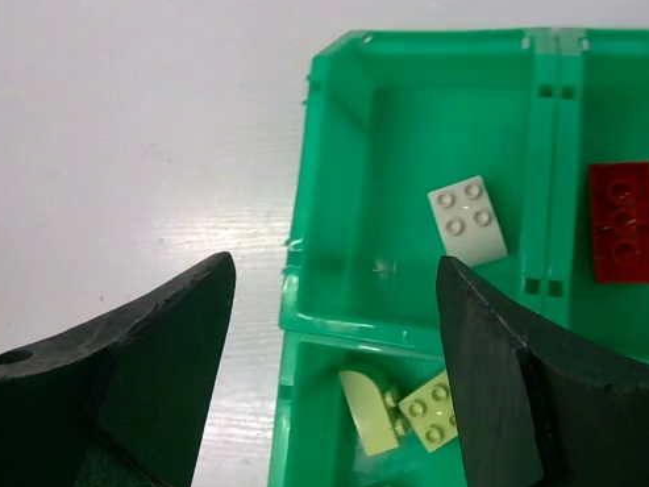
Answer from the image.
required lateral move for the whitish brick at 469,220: right
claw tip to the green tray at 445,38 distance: 19.1 cm
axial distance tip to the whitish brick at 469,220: 9.6 cm
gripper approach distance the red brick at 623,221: 8.4 cm
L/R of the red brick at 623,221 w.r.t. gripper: right
